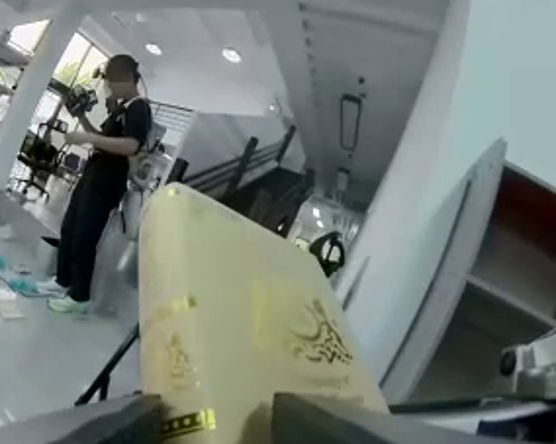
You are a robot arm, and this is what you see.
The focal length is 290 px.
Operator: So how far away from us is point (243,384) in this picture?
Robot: 10.2 cm
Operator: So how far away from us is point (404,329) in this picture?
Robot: 53.7 cm
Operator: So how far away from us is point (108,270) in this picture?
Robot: 181.9 cm
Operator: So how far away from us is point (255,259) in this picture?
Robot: 14.7 cm
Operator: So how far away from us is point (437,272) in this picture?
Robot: 54.2 cm
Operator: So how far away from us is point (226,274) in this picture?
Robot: 12.7 cm
